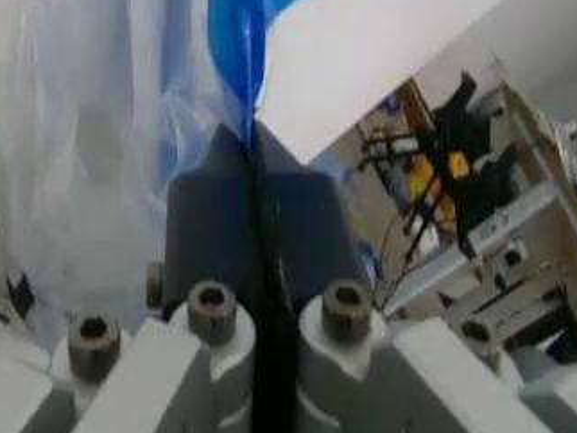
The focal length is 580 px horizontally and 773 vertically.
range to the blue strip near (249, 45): 12.8 cm
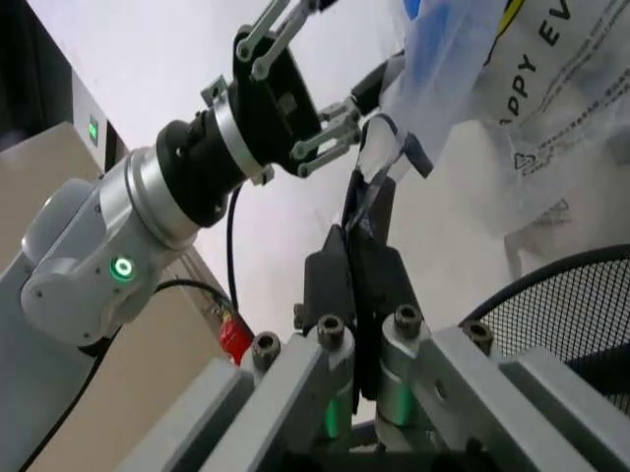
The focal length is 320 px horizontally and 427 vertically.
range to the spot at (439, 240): 49.7 cm
